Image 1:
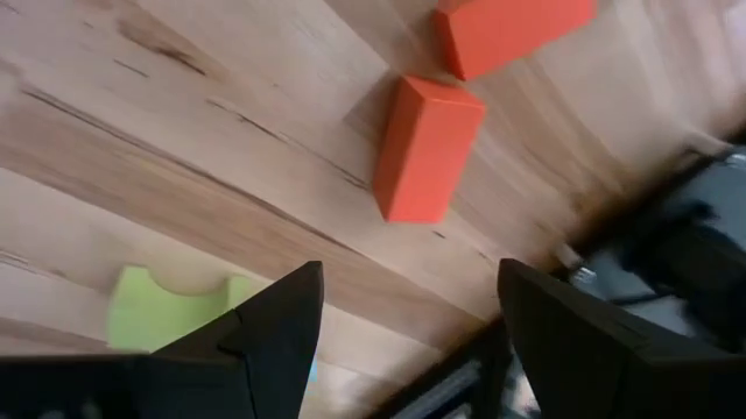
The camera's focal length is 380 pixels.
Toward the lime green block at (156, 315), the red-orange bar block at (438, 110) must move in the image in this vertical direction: down.
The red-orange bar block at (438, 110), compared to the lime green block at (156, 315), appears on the right side in the image.
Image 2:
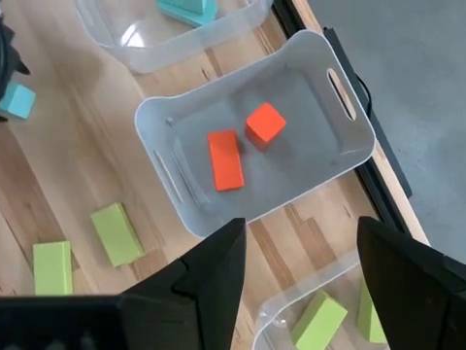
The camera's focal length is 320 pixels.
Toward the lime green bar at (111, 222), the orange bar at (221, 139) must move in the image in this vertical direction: down.
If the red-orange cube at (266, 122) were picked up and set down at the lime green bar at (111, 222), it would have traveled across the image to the left.
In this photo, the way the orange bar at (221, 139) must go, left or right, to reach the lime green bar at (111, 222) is left.
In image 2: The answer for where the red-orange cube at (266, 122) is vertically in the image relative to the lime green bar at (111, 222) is up.
